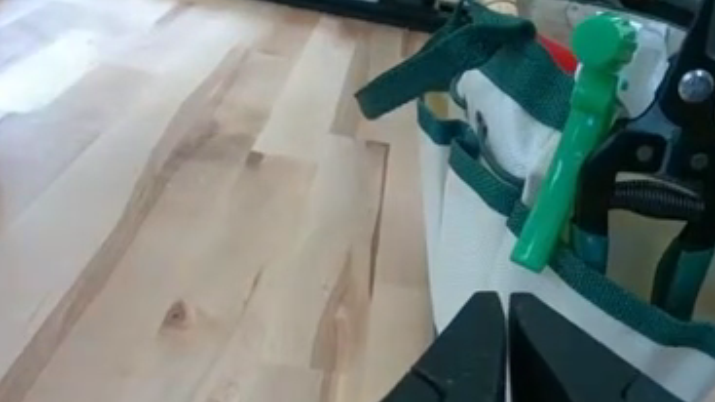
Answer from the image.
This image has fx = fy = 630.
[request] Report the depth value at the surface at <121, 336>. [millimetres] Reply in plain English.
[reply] I'd estimate 274 millimetres.
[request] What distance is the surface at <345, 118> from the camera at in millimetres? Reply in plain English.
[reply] Roughly 480 millimetres.
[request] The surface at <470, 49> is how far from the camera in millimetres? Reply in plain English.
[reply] 203 millimetres.
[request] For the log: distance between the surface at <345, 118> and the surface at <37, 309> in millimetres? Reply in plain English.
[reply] Best guess: 257 millimetres.
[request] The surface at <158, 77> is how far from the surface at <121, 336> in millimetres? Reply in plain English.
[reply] roughly 269 millimetres
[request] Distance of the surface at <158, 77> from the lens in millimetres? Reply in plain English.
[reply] About 493 millimetres.
